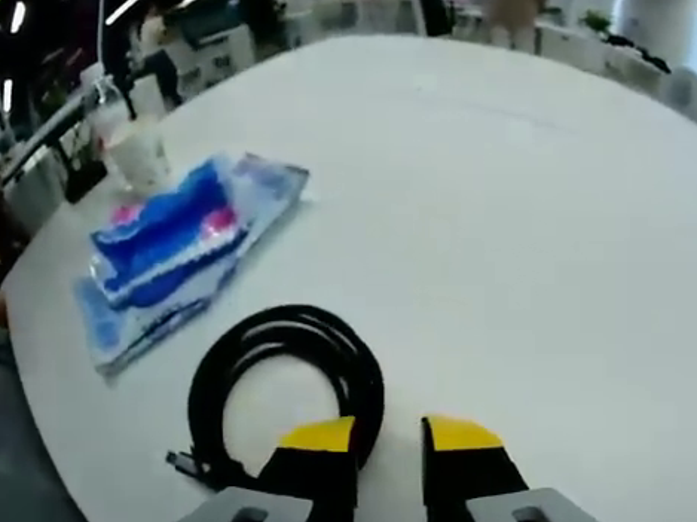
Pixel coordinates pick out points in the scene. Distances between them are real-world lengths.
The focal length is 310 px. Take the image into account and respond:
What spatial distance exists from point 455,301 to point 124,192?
1.356 feet

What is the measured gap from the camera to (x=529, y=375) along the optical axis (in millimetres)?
134

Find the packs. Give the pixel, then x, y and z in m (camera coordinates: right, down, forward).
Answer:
[173,249], at (-0.130, -0.010, 0.209)

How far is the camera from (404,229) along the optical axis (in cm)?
21.4

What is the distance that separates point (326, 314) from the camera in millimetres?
169

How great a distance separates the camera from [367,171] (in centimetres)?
26.8

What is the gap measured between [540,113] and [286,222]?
36.9 centimetres

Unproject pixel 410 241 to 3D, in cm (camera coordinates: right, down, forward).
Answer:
(4.1, -1.3, 20.6)

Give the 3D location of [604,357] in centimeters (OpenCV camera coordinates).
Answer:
(14.4, 5.4, 12.9)

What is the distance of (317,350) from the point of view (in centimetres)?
15.7

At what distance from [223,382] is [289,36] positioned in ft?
12.599

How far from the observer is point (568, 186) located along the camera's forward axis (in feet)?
0.755

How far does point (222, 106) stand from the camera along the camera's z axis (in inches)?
19.21

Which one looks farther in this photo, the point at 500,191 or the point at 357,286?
the point at 500,191

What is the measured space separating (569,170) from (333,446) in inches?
12.43

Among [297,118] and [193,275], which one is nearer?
[193,275]

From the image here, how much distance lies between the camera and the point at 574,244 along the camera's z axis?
18.6 centimetres

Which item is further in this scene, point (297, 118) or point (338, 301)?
point (297, 118)

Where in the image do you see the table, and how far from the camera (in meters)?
(559, 197), 0.222 meters

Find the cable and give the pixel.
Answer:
(280, 368)
